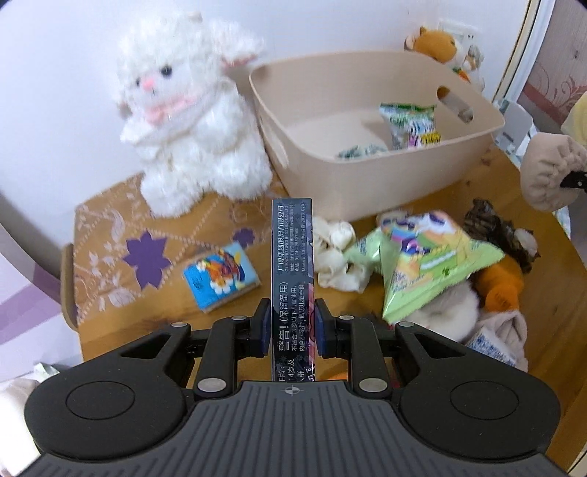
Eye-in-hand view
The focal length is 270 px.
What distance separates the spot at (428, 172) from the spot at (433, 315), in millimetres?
146 mm

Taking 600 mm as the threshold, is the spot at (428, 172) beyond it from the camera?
No

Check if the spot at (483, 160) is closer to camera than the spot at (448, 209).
No

